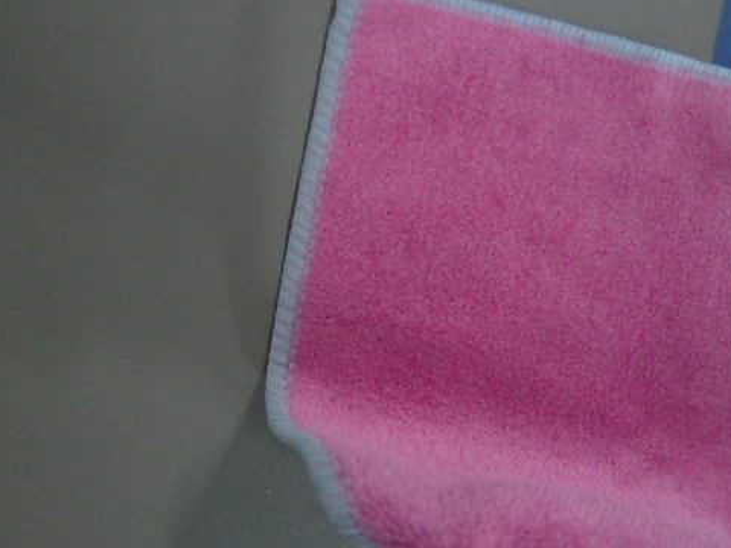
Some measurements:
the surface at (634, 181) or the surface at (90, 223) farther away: surface at (634, 181)
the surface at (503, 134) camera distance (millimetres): 218
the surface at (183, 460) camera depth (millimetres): 212
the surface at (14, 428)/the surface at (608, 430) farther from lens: surface at (608, 430)
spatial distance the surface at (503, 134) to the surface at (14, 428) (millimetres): 164
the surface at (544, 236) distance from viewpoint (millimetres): 225
